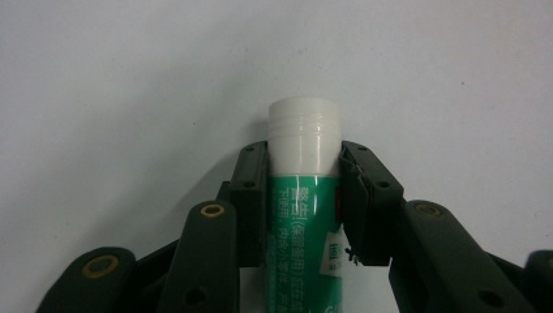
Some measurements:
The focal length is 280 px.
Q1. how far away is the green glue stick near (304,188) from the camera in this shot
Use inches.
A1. 3.0 inches.

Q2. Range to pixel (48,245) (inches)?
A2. 3.9 inches.

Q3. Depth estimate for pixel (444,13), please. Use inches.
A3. 4.8 inches.

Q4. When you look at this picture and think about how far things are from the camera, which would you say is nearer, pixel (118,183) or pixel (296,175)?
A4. Pixel (296,175).

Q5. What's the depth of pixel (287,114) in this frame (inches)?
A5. 3.2 inches.

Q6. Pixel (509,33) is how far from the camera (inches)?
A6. 4.8 inches.

